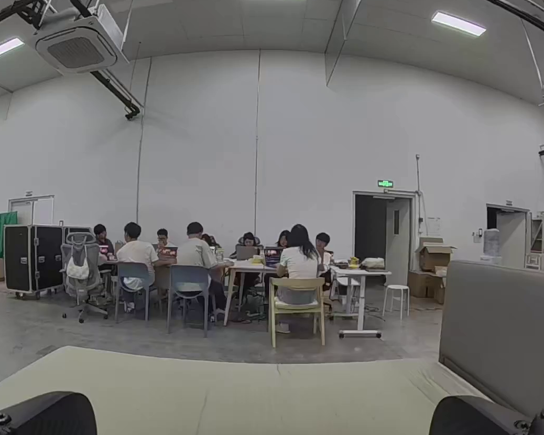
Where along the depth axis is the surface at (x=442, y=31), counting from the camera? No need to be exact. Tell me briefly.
Maybe 5.1 meters.
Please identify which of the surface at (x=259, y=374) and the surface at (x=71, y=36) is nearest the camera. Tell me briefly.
The surface at (x=259, y=374), it seems.
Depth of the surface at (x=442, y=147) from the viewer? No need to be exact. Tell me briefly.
I'd say 6.6 meters.
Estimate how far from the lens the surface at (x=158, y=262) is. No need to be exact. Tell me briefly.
About 3.5 meters.
